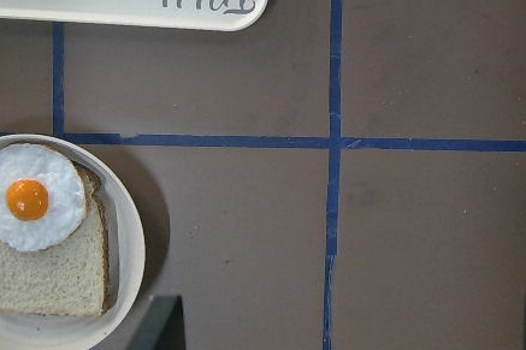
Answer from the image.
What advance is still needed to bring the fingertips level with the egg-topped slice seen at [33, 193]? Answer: ~30.8 cm
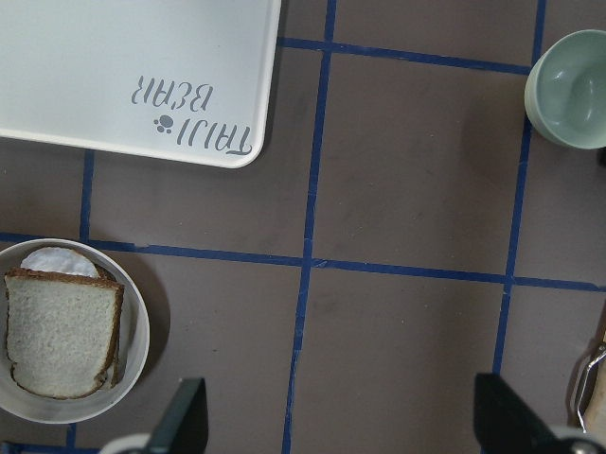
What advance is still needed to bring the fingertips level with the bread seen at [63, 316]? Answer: ~28.6 cm
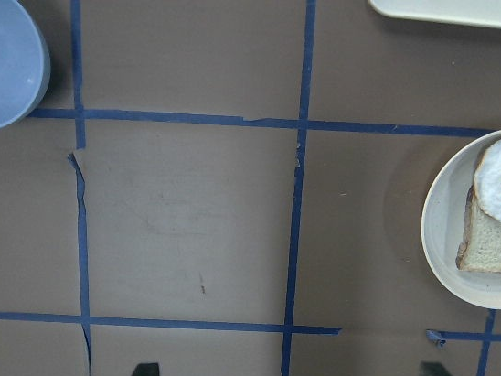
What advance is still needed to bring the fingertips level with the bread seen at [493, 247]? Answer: ~30.6 cm
